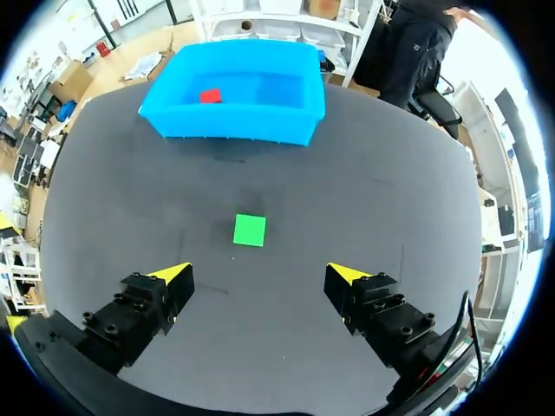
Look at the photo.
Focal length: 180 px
Can you tell how far the box seen at x=235, y=126 is from the camera? Answer in millimetres. around 204 millimetres
What's the range from the camera to the red cube seen at x=210, y=96? Answer in millimetres. around 217 millimetres
Measure the width of the green cube seen at x=250, y=229 from the image. Answer in millimetres. around 30 millimetres
